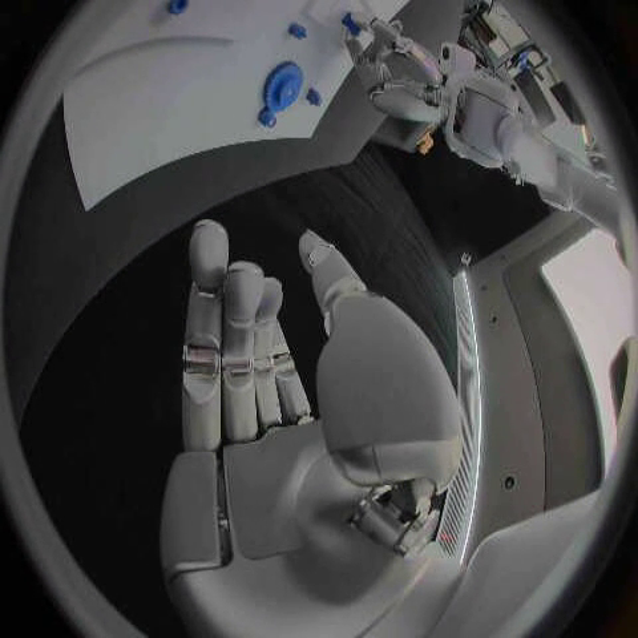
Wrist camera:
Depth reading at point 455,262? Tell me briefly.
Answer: Judging by eye, point 455,262 is 2.29 meters from the camera.
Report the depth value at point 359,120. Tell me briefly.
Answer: The depth of point 359,120 is 0.39 meters.
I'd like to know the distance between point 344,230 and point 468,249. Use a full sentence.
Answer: In the real scene, point 344,230 and point 468,249 are separated by 2.37 meters, point to point.
